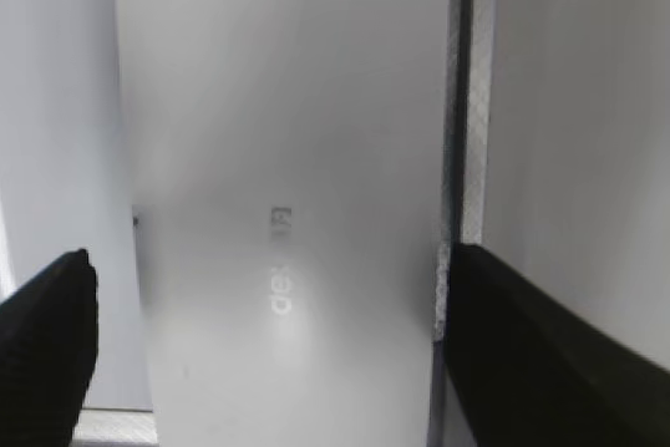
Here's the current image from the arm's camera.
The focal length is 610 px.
**Question:** Figure out the distance from the fingertips to the eraser at (284, 172).
**Answer:** About 0.024m straight-line.

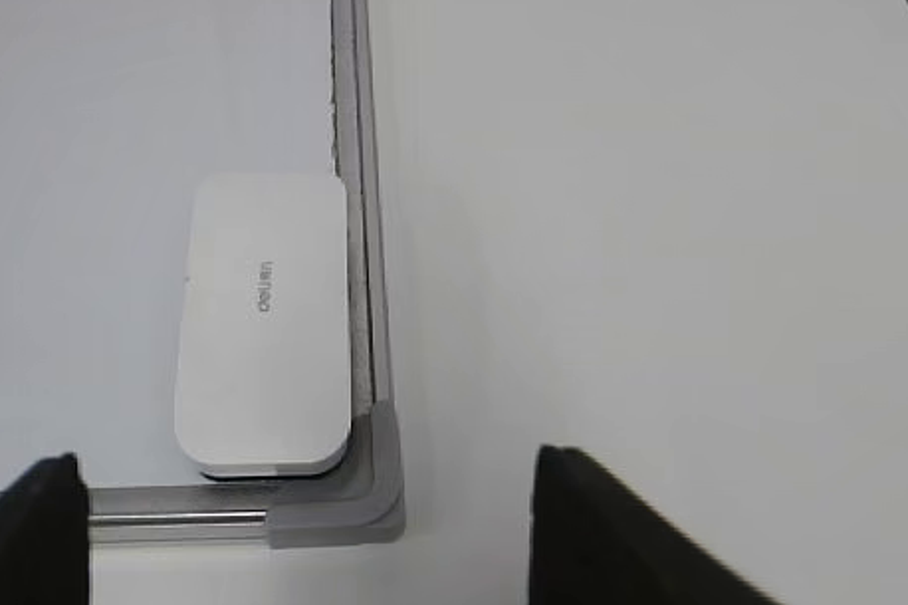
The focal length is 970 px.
**Question:** Figure out the distance from the fingertips to the grey corner cap at (349, 504).
**Answer:** About 0.209m straight-line.

